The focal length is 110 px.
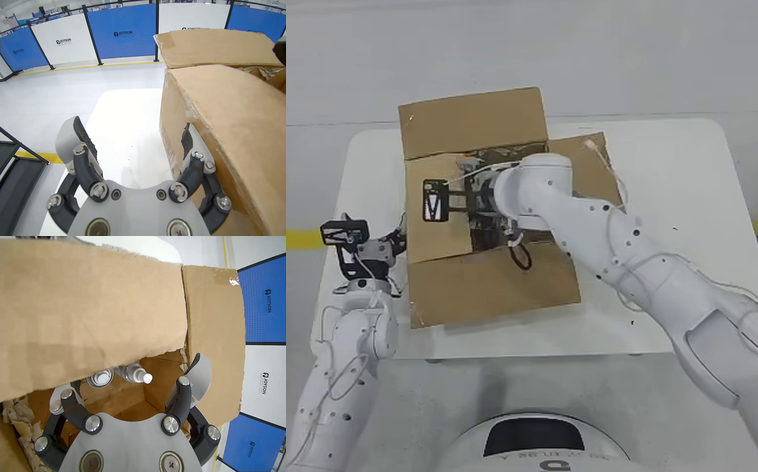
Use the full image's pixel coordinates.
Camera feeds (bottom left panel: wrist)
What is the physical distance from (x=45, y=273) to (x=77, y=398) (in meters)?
0.10

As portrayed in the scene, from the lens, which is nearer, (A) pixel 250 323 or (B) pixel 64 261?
(B) pixel 64 261

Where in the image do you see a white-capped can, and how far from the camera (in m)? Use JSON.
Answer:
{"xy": [100, 378], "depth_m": 0.157}

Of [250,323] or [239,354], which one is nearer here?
[239,354]

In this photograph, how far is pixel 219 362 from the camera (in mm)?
201

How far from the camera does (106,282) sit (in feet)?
0.35

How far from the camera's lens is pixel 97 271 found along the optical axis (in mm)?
101

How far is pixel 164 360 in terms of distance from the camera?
236 millimetres

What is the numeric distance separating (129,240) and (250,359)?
2.88m

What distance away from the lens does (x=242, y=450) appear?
2.06m

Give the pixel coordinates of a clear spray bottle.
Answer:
(136, 375)

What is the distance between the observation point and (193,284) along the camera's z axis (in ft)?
0.55

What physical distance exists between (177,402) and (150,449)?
0.109ft

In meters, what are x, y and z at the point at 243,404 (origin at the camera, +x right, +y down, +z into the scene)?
(2.242, 1.147, 2.167)

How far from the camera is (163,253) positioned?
0.33 metres

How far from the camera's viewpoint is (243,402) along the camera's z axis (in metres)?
2.16

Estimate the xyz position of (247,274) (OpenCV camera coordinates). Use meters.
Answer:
(2.114, -1.524, 1.849)

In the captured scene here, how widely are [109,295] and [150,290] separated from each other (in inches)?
2.10

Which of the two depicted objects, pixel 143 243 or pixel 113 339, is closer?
pixel 113 339
